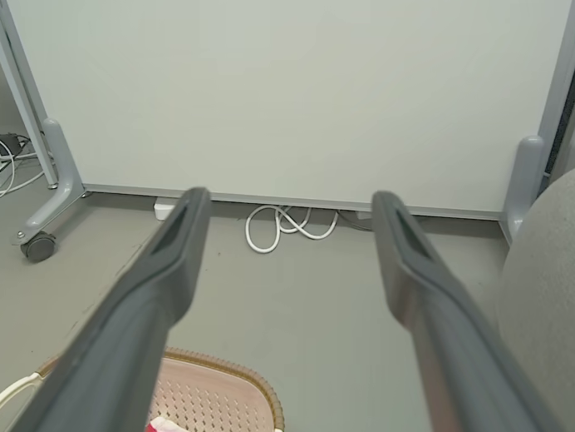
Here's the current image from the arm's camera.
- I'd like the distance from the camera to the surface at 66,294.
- About 79.6 centimeters.
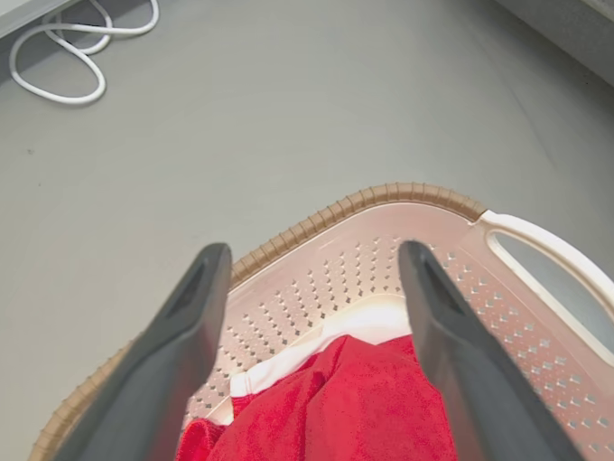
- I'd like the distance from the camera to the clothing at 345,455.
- About 24.2 centimeters.
